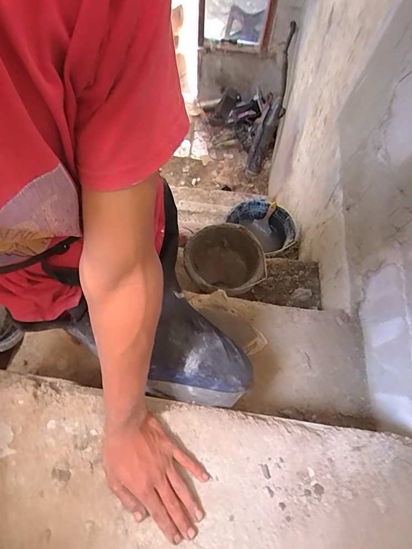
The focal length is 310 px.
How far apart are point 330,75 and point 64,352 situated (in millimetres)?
1518

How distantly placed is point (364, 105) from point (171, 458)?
3.691 ft

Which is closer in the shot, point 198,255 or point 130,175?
point 130,175

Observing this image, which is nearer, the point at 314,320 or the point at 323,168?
the point at 314,320

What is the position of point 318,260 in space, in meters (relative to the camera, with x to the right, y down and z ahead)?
(0.420, -0.053, 1.163)

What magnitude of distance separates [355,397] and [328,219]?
0.632 meters

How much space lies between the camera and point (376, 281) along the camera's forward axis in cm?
77.1

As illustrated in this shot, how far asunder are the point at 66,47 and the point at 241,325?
2.293 ft

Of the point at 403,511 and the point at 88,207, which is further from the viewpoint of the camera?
the point at 403,511

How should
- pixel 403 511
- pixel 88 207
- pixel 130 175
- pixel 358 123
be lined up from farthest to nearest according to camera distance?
pixel 358 123 > pixel 403 511 > pixel 88 207 > pixel 130 175

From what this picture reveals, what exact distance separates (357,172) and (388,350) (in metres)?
0.552

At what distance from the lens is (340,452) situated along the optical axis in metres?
0.490

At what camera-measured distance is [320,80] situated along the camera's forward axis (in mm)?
1519

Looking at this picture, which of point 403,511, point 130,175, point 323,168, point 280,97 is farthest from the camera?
point 280,97

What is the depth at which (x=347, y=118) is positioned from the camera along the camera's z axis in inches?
43.12

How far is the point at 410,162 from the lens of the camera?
28.29 inches

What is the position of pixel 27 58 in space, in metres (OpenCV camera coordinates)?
(-0.100, -0.121, 0.174)

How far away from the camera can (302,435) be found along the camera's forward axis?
50.4 centimetres

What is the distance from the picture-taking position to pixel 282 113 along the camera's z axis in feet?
7.865

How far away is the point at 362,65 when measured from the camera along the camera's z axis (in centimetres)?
104.1

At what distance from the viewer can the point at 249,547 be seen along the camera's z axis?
0.441m

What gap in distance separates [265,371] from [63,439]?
0.461 metres

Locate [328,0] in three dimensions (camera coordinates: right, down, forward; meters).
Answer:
(0.627, -1.400, 1.585)
